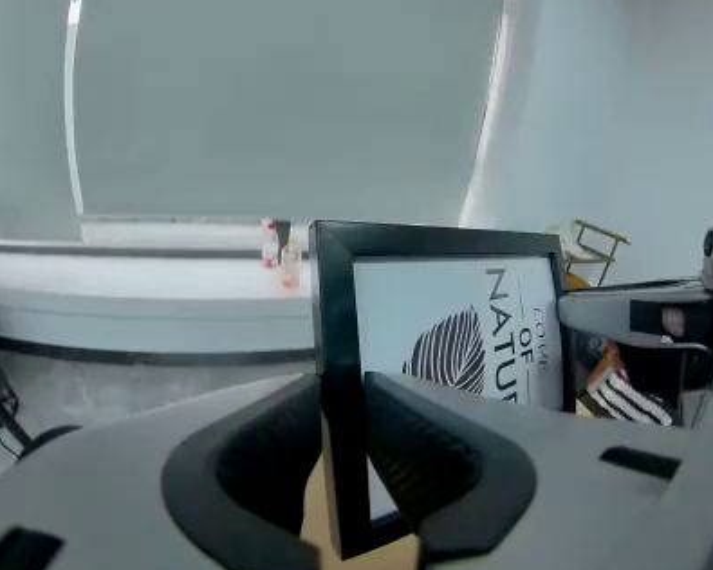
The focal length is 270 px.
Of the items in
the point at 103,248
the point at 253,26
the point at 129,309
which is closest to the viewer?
the point at 253,26

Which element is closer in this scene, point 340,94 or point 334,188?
point 340,94

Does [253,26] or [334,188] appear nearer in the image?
[253,26]

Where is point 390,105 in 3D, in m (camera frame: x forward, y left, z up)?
(1.031, -0.159, 0.779)

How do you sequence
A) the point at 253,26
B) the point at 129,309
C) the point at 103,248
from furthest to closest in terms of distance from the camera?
the point at 103,248, the point at 129,309, the point at 253,26

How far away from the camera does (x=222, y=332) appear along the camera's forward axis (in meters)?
1.119

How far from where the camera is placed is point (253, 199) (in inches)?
42.16

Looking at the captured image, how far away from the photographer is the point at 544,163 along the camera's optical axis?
1236 mm

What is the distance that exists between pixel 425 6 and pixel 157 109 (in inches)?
47.99

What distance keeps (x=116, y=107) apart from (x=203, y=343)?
1056mm

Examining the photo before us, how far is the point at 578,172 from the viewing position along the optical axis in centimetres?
137.0

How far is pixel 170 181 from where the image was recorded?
92.2 cm

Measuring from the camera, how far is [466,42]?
3.116ft

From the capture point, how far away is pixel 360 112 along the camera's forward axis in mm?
1010

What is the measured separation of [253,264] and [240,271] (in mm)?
87

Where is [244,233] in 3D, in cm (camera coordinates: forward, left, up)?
(134.5, 58.7, 26.0)

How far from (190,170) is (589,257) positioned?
77.64 inches

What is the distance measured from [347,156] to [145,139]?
2.783ft

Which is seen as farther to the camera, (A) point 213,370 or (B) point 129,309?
(A) point 213,370

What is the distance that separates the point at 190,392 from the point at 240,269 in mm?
615

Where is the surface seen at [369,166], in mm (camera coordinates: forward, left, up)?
(1155, -61, 532)

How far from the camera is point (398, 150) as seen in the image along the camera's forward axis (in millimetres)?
1155

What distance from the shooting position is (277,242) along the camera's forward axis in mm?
1167
